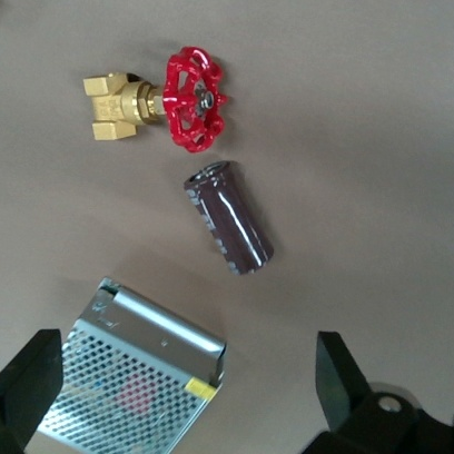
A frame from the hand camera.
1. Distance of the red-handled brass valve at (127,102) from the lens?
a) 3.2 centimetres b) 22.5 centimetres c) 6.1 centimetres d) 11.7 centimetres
b
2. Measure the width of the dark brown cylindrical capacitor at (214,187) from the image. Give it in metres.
0.025 metres.
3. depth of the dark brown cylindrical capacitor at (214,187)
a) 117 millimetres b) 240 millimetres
b
